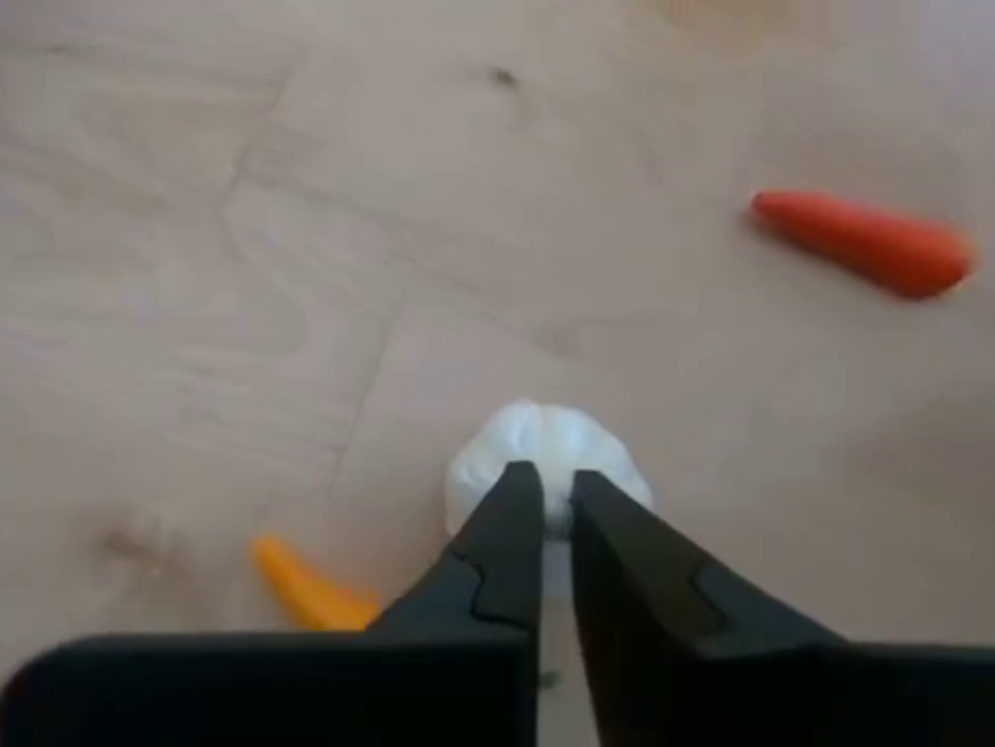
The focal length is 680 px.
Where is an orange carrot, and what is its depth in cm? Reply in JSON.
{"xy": [904, 252], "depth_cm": 15.8}
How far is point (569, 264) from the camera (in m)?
0.16
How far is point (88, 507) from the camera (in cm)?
13.2
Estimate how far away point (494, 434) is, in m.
0.14
